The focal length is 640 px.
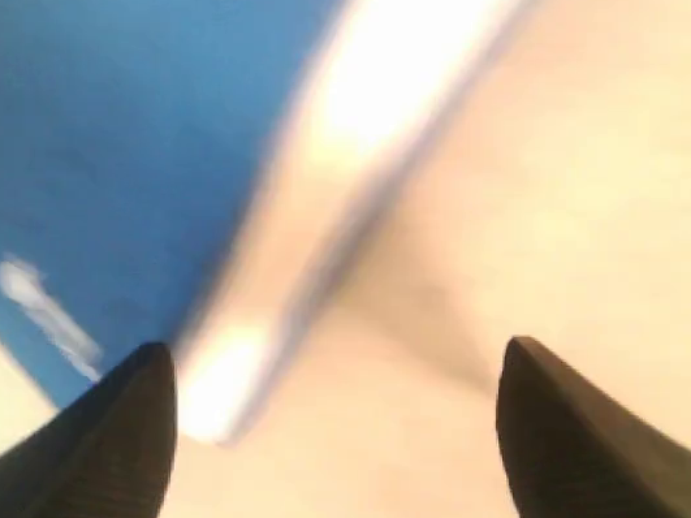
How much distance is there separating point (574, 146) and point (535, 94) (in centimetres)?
1.4

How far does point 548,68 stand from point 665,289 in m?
0.05

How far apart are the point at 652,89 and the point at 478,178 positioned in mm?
37

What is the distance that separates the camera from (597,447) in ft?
0.27

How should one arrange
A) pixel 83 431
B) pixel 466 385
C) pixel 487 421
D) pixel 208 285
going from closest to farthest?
1. pixel 83 431
2. pixel 487 421
3. pixel 466 385
4. pixel 208 285

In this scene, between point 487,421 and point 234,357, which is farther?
point 234,357

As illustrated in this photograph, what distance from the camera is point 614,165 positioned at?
5.00 inches

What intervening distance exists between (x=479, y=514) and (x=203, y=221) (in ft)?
0.30

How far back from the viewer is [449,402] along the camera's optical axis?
14.1cm

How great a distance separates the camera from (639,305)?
4.91 inches

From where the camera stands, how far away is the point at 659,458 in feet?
0.27

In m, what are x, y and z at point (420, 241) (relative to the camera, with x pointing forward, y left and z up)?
(0.145, -0.017, 0.004)

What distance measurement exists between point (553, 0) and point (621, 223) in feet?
0.16

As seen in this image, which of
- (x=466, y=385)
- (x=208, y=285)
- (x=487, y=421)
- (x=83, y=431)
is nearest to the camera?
(x=83, y=431)

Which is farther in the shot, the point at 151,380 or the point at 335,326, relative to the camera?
the point at 335,326

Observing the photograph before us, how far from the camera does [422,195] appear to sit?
0.477 ft

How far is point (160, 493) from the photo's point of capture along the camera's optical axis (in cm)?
10.5

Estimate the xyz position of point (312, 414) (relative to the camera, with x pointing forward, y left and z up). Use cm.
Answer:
(15.6, 0.8, -3.7)

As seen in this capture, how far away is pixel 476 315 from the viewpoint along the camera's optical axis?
0.14m

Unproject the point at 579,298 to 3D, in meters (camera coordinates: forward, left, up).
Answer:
(0.130, -0.046, -0.008)

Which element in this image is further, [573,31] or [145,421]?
[573,31]

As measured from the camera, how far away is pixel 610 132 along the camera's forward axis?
0.418 feet
